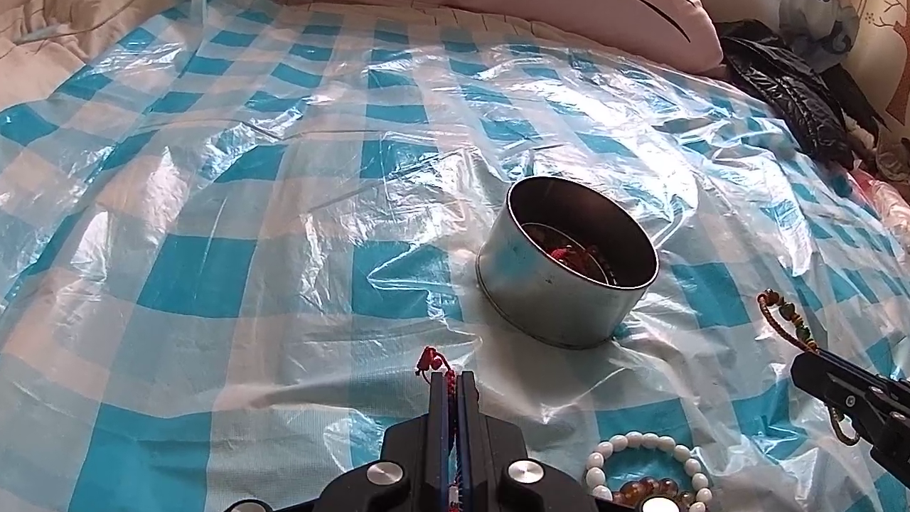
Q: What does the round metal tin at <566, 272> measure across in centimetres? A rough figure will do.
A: 9
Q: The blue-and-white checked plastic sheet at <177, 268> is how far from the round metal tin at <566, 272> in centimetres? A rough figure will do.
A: 20
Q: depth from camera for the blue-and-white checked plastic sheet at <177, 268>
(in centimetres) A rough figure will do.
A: 20
